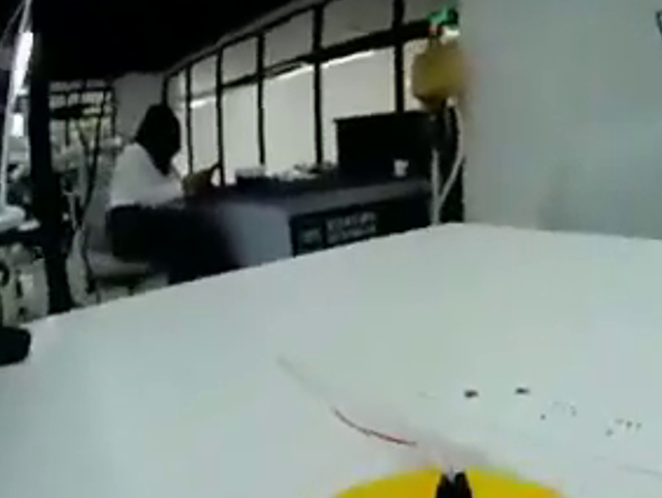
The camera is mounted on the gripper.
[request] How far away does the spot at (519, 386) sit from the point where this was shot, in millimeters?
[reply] I'd estimate 311 millimeters.
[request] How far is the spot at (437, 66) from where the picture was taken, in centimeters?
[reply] Depth: 234.2 centimeters.
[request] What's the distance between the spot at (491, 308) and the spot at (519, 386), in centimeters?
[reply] Close to 16.7 centimeters.
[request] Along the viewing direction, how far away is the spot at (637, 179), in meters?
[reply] 0.896 meters.
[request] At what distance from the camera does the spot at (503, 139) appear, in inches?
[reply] It's about 97.1 inches away.
